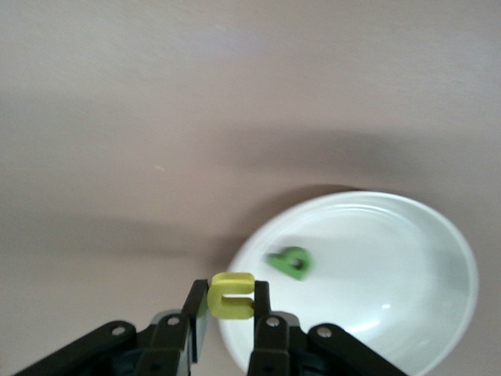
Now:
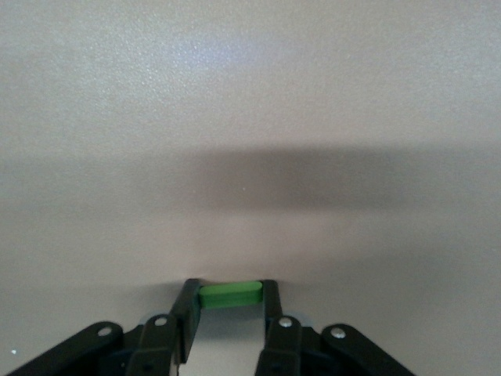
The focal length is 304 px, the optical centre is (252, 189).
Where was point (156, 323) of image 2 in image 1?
on the gripper
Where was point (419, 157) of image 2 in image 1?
[62, 217]
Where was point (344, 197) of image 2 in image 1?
[18, 236]
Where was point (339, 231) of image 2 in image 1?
[18, 255]
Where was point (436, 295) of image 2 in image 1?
[88, 298]
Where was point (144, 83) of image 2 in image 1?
out of view
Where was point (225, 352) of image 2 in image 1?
out of view
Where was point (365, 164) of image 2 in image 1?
[28, 218]
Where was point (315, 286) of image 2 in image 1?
[8, 286]
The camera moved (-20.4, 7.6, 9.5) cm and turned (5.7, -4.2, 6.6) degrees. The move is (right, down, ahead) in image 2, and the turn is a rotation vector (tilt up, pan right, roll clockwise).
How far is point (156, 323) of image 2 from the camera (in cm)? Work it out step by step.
In image 1: it moves with the camera, so can't triangulate
Depth ≈ 11.6 cm
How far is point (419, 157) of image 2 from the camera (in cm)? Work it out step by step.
In image 1: (62, 217)
Lens distortion: small
With the camera's turn undone = (62, 217) rotated by (-5.7, 4.2, -6.6) degrees = (95, 266)
Parallax in x = 95 - 419 = -324 px
Pixels from centre = 95 - 252 = -157 px
Depth = (focal length × move right - pixels from centre × move ahead) / parallax = (304 × (-20.4) - (-157) × 9.5) / (-324) = (-6201.6 - (-1491.5)) / (-324) = -4710.1 / (-324) = 14.5 cm
